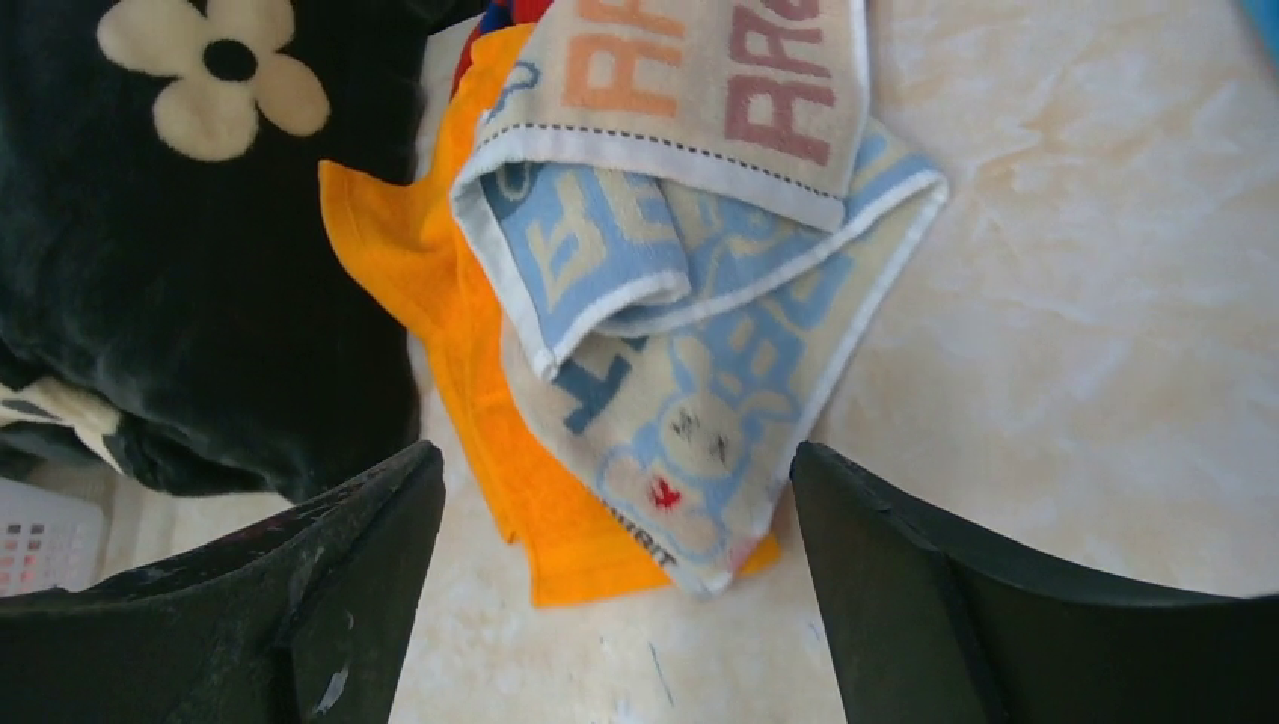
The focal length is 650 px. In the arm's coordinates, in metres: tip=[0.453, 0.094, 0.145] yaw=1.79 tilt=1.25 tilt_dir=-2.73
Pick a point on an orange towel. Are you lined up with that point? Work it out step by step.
Orange towel: at (401, 249)
Spot straight below the gripper: (762, 503)
Gap right in the picture ~ -0.185 m
Gap up in the picture ~ 0.143 m
Picture right, in the arm's axes = (cos(yaw), sin(yaw)) = (cos(1.79), sin(1.79)) = (-0.217, 0.976)
Picture up, in the arm's axes = (-sin(yaw), cos(yaw)) = (-0.976, -0.217)
Move = gap right * picture right + gap up * picture up = -0.185 * (-0.217, 0.976) + 0.143 * (-0.976, -0.217) = (-0.099, -0.212) m
Goal = tip + move = (0.453, 0.094) + (-0.099, -0.212) = (0.354, -0.118) m
Length of the move = sqrt((-0.099)**2 + (-0.212)**2) = 0.234 m
Lined up (within 0.02 m)? 0.234 >= 0.02, so no
